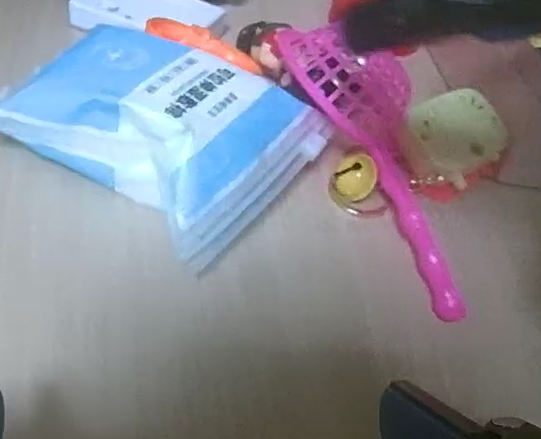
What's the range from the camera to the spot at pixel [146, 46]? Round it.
24 cm
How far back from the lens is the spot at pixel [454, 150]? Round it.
28 cm
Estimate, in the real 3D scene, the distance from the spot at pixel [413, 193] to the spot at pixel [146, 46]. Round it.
13 cm
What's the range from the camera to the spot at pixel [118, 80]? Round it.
22 cm
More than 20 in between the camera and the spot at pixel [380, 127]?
No
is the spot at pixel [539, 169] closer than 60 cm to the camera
Yes
